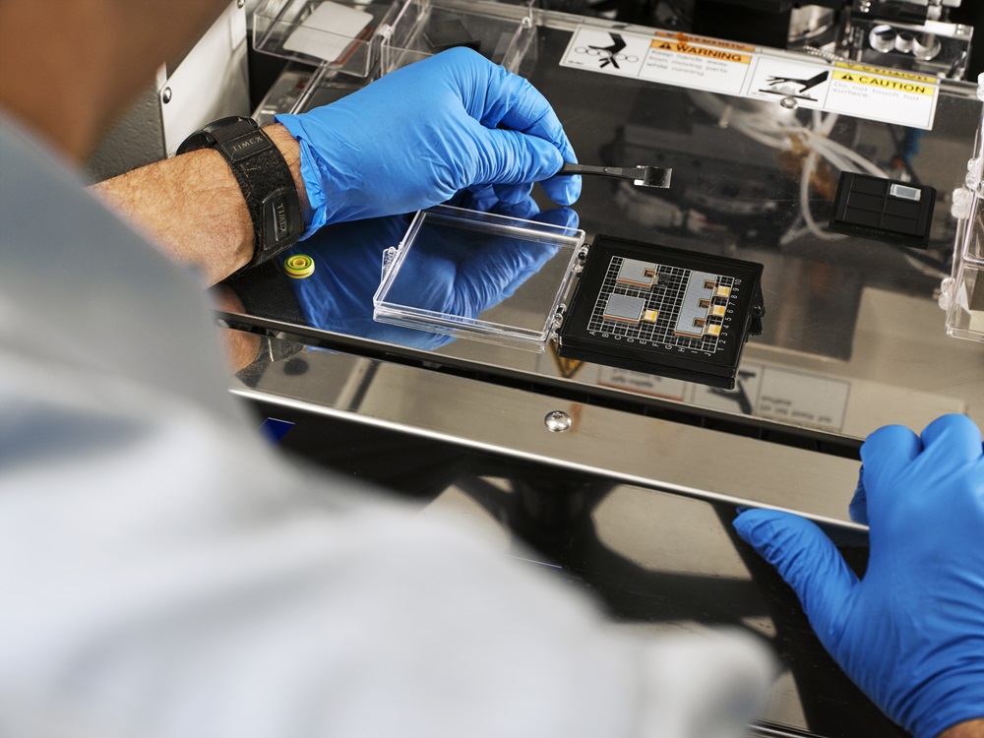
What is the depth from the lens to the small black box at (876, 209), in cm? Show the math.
Edge pixels: (834, 199), (933, 218)
Actual size across the line of sight ~ 5.1 cm
Size in pixels = sqrt((933 - 834)**2 + (218 - 199)**2) = 101 px
Focal length ~ 1460 px
Distance = focal length * actual size / size in pixels = 1460 * 5.1 / 101 = 73.7 cm
